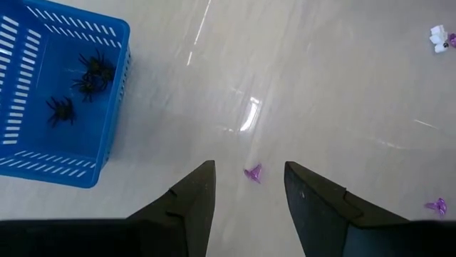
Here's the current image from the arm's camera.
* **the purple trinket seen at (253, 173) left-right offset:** right 1.7 centimetres
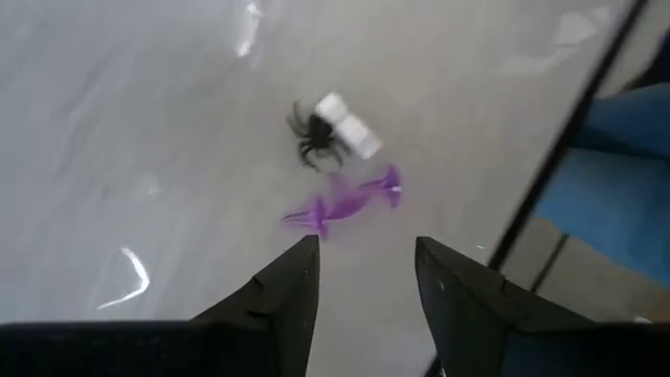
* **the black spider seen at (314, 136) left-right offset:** left 2.1 centimetres
